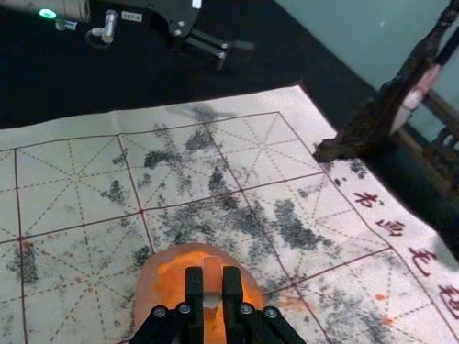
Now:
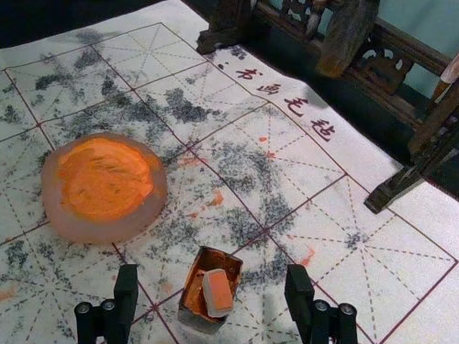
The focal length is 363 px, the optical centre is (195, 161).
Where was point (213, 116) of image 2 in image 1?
[324, 246]
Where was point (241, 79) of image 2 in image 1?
[359, 205]
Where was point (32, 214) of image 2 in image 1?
[118, 324]
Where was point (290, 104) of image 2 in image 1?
[415, 256]
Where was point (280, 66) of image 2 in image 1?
[404, 198]
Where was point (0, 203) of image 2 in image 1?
[89, 301]
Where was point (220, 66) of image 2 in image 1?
[337, 182]
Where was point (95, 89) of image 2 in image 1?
[203, 180]
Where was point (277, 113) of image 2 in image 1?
[400, 265]
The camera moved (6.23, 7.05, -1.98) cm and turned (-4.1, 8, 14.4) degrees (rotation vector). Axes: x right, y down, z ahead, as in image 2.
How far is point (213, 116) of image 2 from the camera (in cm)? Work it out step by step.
Match in image 1: (324, 246)
Lens distortion: small
With the camera's turn undone = (324, 246) rotated by (4.1, -8, -14.4) degrees = (281, 190)
Shift in y = 190 − 116 = 74 px
Pixels from centre = 190 − 161 = 29 px
Depth = (focal length × move down − pixels from centre × move ahead) / shift = (363 × 7.05 − 29 × (-1.98)) / 74 = (2559.15 − (-57.42)) / 74 = 2616.57 / 74 = 35.4 cm
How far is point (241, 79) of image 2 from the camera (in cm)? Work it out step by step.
Match in image 1: (359, 205)
Lens distortion: small
With the camera's turn undone = (359, 205) rotated by (4.1, -8, -14.4) degrees = (304, 144)
Shift in y = 144 − 79 = 65 px
Pixels from centre = 144 − 161 = -17 px
Depth = (focal length × move down − pixels from centre × move ahead) / shift = (363 × 7.05 − (-17) × (-1.98)) / 65 = (2559.15 − 33.66) / 65 = 2525.49 / 65 = 38.9 cm
